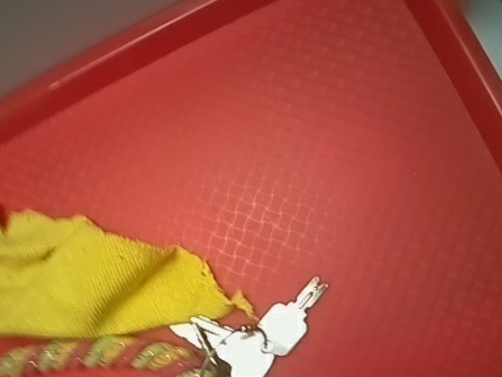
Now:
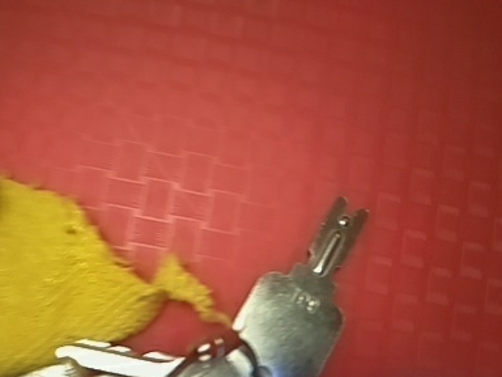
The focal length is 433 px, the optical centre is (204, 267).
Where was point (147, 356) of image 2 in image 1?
[224, 327]
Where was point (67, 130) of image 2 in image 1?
[207, 229]
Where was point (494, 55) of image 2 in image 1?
[410, 219]
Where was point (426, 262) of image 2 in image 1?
[350, 311]
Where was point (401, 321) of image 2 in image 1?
[333, 334]
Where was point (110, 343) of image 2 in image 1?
[211, 319]
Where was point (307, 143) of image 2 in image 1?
[307, 251]
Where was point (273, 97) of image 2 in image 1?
[296, 228]
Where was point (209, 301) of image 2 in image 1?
[251, 311]
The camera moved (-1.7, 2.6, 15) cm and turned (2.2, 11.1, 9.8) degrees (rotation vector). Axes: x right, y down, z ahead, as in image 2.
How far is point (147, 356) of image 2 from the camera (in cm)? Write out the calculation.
Match in image 1: (224, 327)
Lens distortion: small
Without the rotation = (224, 327) rotated by (-2.2, -11.1, -9.8) degrees = (151, 347)
Parallax in y = 347 - 356 = -9 px, too small to triangulate
Depth ≈ 9.9 cm
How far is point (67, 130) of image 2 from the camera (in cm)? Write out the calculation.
Match in image 1: (207, 229)
Lens distortion: small
Without the rotation = (207, 229) rotated by (-2.2, -11.1, -9.8) degrees = (117, 252)
Parallax in y = 252 - 130 = 122 px
Pixels from centre = 252 - 267 = -15 px
Depth = (focal length × move down - pixels from centre × move ahead) / parallax = (433 × 2.6 - (-15) × 15) / 122 = (1125.8 - (-225)) / 122 = 1350.8 / 122 = 11.1 cm
